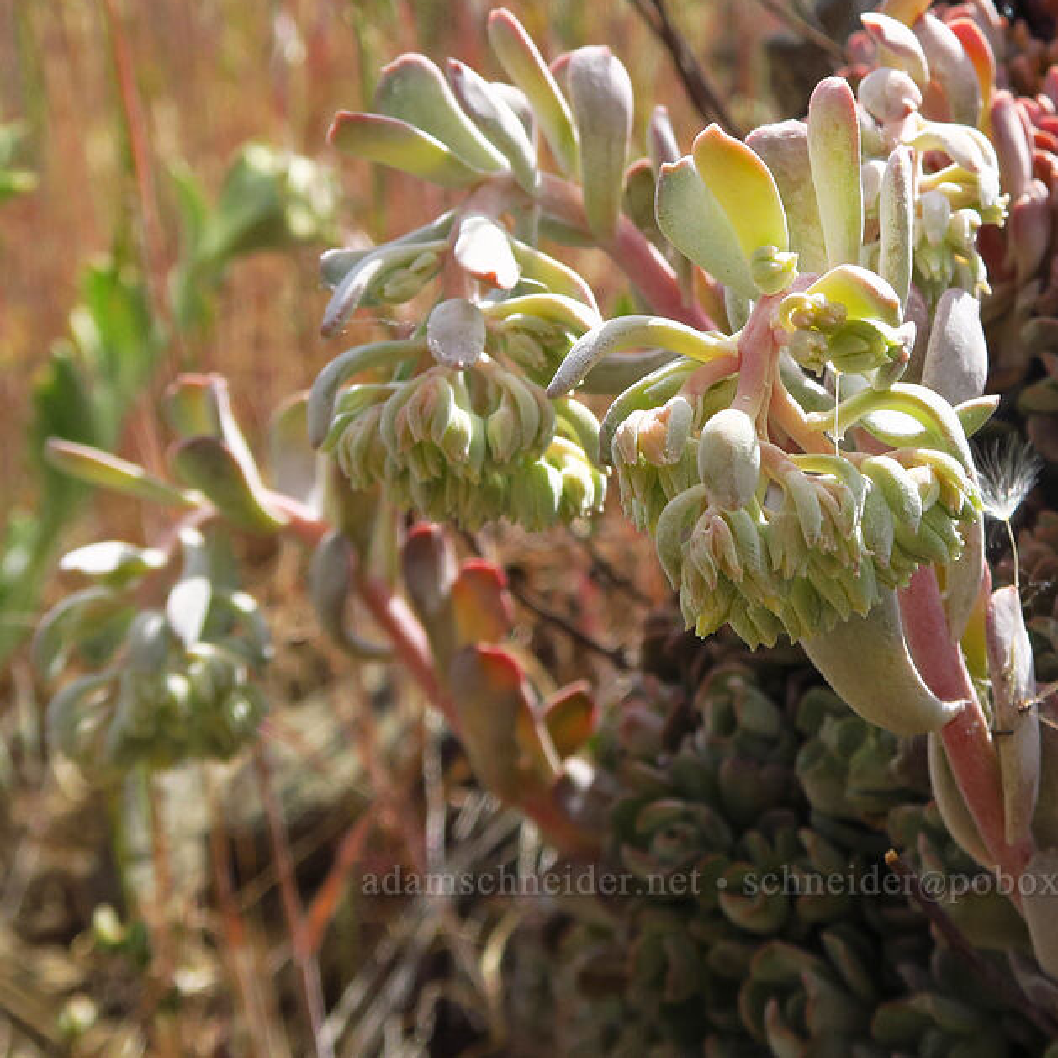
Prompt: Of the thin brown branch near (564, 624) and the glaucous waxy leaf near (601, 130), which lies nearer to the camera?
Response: the glaucous waxy leaf

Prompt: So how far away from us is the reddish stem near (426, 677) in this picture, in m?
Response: 0.329 m

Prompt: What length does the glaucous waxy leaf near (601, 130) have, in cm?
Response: 2.4 cm

